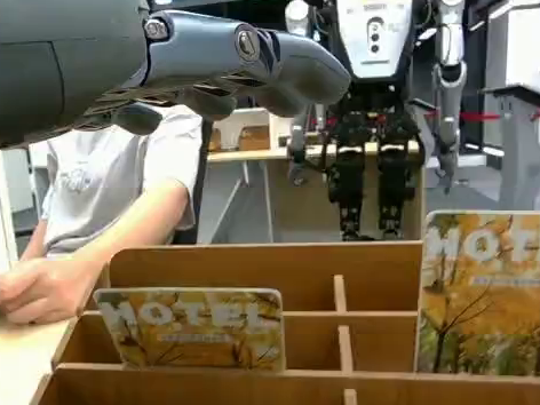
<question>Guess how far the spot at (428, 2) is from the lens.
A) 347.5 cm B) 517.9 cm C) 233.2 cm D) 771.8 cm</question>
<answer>C</answer>
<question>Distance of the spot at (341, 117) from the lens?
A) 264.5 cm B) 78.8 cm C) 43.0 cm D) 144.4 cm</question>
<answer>A</answer>
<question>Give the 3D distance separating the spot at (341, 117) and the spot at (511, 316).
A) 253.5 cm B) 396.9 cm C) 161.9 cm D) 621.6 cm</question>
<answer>A</answer>
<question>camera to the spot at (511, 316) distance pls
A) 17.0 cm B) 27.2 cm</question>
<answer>A</answer>
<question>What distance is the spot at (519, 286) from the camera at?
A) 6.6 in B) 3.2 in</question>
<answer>A</answer>
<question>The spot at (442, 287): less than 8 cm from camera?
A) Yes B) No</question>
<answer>B</answer>
